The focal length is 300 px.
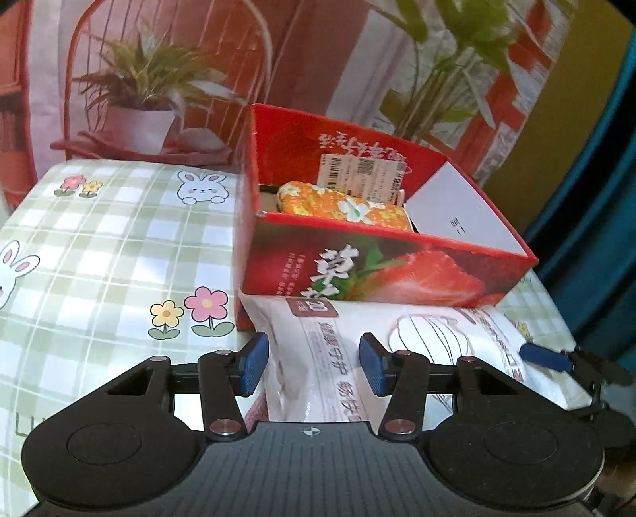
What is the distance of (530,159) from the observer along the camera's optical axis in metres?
0.522

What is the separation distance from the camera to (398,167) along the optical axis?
39.2cm

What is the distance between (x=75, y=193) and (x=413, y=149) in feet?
1.526

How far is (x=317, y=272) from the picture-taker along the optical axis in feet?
0.658

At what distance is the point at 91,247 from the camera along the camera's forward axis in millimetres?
245

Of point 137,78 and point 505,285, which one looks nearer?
point 505,285

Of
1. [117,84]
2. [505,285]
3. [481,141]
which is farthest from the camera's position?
[481,141]

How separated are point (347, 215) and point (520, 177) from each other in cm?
51.6

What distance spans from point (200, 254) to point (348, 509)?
0.920 feet

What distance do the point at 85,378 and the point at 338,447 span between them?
21.4 centimetres

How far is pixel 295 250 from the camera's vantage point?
18.4 centimetres

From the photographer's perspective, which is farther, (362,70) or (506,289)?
(362,70)

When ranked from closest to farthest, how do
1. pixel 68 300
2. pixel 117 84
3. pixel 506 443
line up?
pixel 506 443 < pixel 68 300 < pixel 117 84

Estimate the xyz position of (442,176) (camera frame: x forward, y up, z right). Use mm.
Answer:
(398, 137, 195)

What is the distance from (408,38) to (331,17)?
0.427 feet

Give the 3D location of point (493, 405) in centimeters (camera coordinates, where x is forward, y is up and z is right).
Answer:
(6.0, -3.5, 4.7)

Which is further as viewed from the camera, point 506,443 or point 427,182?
point 427,182

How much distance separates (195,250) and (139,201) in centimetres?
11.4

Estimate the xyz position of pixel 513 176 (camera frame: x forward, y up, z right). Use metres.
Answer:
(0.558, 0.217, 0.477)

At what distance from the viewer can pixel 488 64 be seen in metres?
0.370

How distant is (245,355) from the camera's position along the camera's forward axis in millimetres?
100

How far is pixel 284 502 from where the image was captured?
0.039m

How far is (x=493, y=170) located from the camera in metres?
0.511
